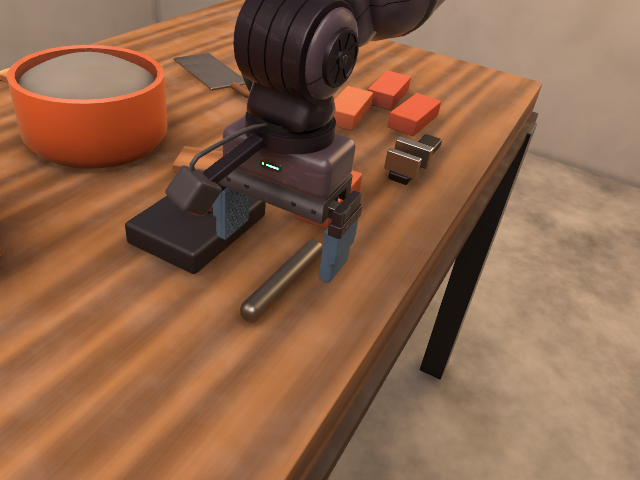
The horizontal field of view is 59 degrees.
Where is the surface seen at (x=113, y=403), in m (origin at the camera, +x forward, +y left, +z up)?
(0.436, 0.159, -0.126)

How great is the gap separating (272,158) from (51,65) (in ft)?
1.377

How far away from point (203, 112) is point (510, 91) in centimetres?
56.6

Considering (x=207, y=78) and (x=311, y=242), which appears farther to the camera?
(x=207, y=78)

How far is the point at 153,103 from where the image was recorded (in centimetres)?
69.0

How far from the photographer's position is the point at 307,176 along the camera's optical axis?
41.9 cm

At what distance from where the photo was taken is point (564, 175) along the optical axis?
244.5 cm

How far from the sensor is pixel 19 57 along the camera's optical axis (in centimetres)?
256.7

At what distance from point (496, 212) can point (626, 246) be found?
1.181 meters

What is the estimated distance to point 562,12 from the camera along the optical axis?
87.98 inches

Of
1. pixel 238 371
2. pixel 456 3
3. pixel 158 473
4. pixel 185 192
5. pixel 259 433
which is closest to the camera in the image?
pixel 185 192

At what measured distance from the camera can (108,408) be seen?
1.419 ft

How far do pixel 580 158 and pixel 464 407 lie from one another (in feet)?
5.016

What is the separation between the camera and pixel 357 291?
0.567 metres

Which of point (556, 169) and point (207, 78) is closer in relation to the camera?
point (207, 78)

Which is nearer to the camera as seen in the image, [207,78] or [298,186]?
[298,186]

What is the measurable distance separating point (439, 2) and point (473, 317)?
136.5 centimetres

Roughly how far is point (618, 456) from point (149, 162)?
128.5 cm

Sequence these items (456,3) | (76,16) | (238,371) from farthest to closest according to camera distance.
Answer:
(76,16), (456,3), (238,371)

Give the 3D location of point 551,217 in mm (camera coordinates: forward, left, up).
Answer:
(2167, -885, 86)

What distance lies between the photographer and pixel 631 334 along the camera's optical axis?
1697 mm

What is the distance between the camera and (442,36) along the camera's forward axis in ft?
8.220

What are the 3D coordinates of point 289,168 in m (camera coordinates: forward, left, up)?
(0.423, 0.023, 0.053)
